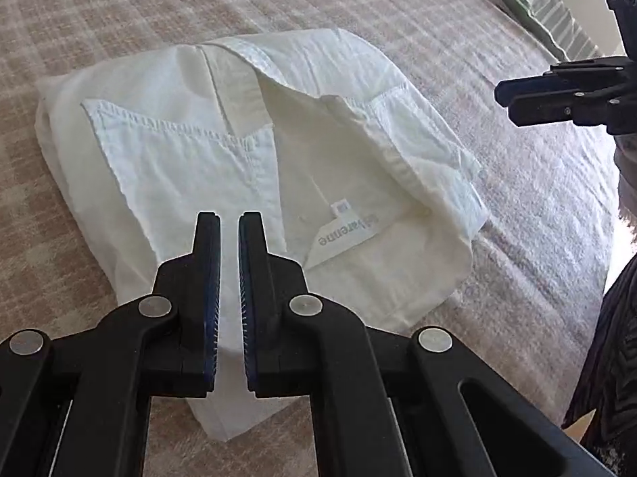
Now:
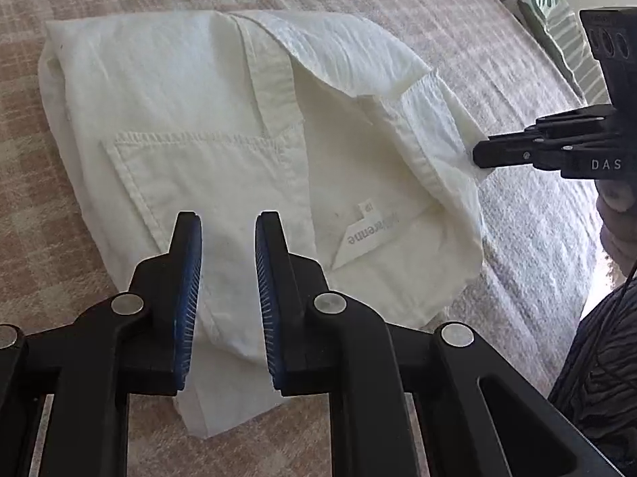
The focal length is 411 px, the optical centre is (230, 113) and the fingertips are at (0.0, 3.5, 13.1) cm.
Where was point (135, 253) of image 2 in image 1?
[138, 270]
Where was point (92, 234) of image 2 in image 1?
[100, 262]
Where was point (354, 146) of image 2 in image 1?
[331, 152]
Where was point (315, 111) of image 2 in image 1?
[298, 126]
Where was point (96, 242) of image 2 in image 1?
[103, 269]
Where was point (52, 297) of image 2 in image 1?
[69, 323]
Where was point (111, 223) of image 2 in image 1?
[114, 249]
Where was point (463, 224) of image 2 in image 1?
[447, 222]
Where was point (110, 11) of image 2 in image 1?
[98, 58]
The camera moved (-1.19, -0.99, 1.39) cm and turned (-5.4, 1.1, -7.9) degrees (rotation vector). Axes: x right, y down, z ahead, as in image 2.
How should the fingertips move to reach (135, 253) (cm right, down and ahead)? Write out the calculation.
Match in image 1: (138, 270)
Lens distortion: large, but it has little effect on this depth
Corrected for the turn = (138, 270) rotated by (5.4, -1.1, 7.9) degrees = (115, 214)
Shift in y = 214 - 253 = -39 px
Pixels from centre = 214 - 113 = 101 px
Depth = (focal length * move down - pixels from centre * move ahead) / shift = (411 * (-0.99) - 101 * 1.39) / (-39) = (-406.89 - 140.39) / (-39) = -547.28 / (-39) = 14.0 cm
Right of the camera ~ -3.4 cm
Down from the camera ~ 5.1 cm
Offset = (right, down, depth) - fingertips = (-3.4, 5.1, 14.0) - (0.0, 3.5, 13.1) = (-3.4, 1.6, 0.9) cm
If I closed now, would that point be between the fingertips? no
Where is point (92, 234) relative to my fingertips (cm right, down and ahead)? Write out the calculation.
Match in image 1: (100, 262)
Lens distortion: too large to triangulate
Depth ~ 17.2 cm
Right of the camera ~ -6.2 cm
Down from the camera ~ 5.4 cm
Offset = (right, down, depth) - fingertips = (-6.2, 5.4, 17.2) - (0.0, 3.5, 13.1) = (-6.2, 1.9, 4.1) cm
If I closed now, would that point be between the fingertips? no
